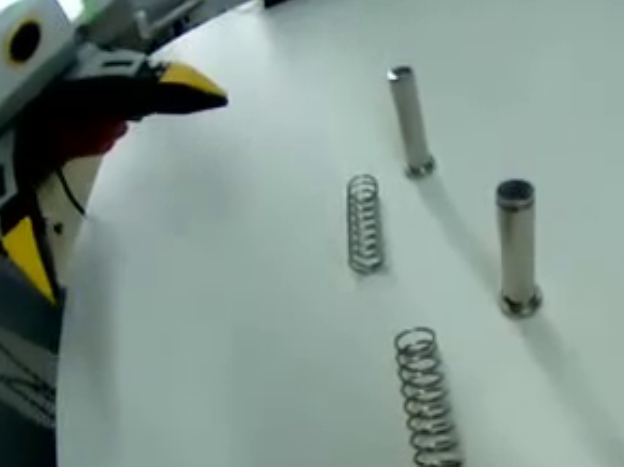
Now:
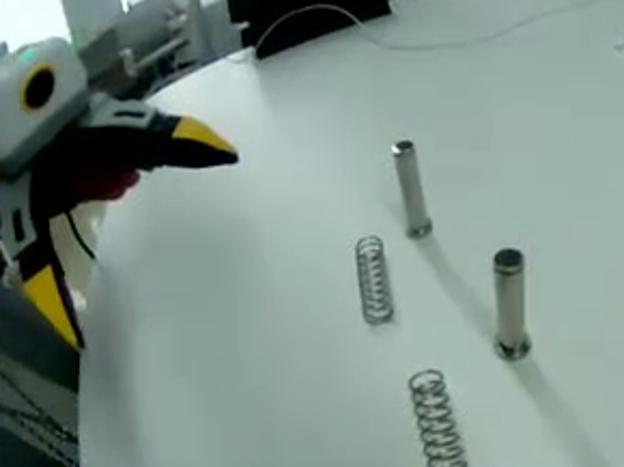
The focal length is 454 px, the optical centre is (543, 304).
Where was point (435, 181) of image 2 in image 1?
[442, 120]
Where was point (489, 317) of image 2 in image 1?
[493, 265]
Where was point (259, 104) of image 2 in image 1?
[265, 53]
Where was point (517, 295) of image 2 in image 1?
[525, 238]
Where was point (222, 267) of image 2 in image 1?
[210, 217]
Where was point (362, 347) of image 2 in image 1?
[350, 302]
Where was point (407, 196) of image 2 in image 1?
[405, 128]
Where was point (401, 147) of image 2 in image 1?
[398, 73]
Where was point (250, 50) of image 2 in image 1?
[258, 0]
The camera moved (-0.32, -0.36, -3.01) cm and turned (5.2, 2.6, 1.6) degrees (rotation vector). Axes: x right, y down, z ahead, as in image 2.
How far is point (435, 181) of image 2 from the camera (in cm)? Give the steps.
In image 1: (442, 120)
Lens distortion: too large to triangulate
Depth ≈ 28.9 cm
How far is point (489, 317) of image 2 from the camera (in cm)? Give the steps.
In image 1: (493, 265)
Lens distortion: small
With the camera's turn undone = (493, 265) rotated by (-5.2, -2.6, -1.6) degrees = (472, 308)
Disparity in x = 472 - 489 = -17 px
Pixels from centre = 472 - 543 = -71 px
Depth = (focal length · move right - pixels from centre · move ahead) / disparity = (454 · (-0.32) - (-71) · (-3.01)) / (-17) = (-145.28 - 213.71) / (-17) = -358.99 / (-17) = 21.1 cm
